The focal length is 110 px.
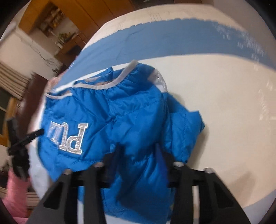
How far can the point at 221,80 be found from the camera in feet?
0.495

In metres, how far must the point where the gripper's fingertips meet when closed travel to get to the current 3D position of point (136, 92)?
0.072

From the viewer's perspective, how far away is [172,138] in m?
0.116

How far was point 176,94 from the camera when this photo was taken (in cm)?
17.7

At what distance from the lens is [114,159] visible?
89 mm

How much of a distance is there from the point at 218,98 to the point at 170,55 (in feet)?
0.496

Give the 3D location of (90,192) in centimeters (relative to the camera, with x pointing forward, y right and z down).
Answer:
(4.7, -2.8, 4.5)

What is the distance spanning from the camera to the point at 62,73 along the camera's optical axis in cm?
138.8

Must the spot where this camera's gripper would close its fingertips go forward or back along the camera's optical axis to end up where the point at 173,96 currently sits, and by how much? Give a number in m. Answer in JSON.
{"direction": "forward", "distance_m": 0.049}

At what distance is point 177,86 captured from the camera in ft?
0.596

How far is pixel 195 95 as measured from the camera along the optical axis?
16.3 cm

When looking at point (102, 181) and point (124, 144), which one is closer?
point (102, 181)

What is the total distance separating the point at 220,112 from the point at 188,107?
5.9 cm

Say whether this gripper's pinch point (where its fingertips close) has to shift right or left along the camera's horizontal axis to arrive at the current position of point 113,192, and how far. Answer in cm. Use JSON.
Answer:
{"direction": "left", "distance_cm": 2.9}

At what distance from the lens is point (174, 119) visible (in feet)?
0.410

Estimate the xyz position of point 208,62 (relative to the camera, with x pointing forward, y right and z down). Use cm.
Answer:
(17.3, 15.6, -12.2)

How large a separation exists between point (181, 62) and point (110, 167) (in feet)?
0.761

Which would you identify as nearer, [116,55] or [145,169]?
[145,169]

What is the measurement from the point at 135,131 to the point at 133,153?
0.076 feet

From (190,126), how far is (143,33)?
0.368m

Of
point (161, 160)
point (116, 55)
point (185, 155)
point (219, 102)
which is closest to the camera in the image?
point (161, 160)

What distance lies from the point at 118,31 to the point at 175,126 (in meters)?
0.519

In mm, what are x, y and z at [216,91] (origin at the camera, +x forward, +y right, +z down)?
(149, 143, -47)

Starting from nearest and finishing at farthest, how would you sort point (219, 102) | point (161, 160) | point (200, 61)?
1. point (161, 160)
2. point (219, 102)
3. point (200, 61)

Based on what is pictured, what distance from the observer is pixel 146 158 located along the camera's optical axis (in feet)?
0.360

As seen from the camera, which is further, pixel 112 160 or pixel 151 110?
pixel 151 110

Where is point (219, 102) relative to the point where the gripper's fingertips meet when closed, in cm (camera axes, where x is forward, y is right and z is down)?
(1.3, 14.0, -6.3)
